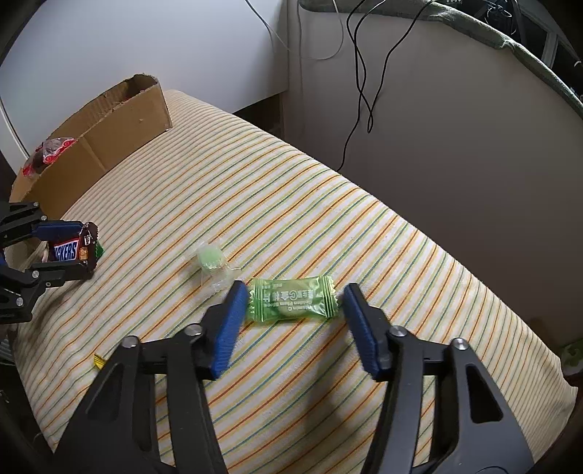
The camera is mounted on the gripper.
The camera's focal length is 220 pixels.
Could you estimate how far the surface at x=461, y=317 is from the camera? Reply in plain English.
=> The surface at x=461, y=317 is at a depth of 107 mm.
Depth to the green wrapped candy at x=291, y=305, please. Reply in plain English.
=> Looking through the camera, the green wrapped candy at x=291, y=305 is about 116 mm away.
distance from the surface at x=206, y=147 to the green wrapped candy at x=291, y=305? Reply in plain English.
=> The vector from the surface at x=206, y=147 to the green wrapped candy at x=291, y=305 has a length of 163 mm.
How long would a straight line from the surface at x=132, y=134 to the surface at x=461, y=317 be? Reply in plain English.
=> A string stretched from the surface at x=132, y=134 to the surface at x=461, y=317 would measure 341 mm.
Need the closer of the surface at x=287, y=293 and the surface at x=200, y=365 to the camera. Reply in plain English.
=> When the surface at x=287, y=293 and the surface at x=200, y=365 are compared by distance to the camera, the closer is the surface at x=200, y=365.
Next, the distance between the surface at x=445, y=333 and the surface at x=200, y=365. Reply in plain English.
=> A string stretched from the surface at x=445, y=333 to the surface at x=200, y=365 would measure 133 mm.
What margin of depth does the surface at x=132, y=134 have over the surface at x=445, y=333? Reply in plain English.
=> Seen from the camera, the surface at x=132, y=134 lies further off than the surface at x=445, y=333 by about 82 mm.
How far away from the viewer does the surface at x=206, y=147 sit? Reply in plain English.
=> Measured from the camera, the surface at x=206, y=147 is 192 mm away.
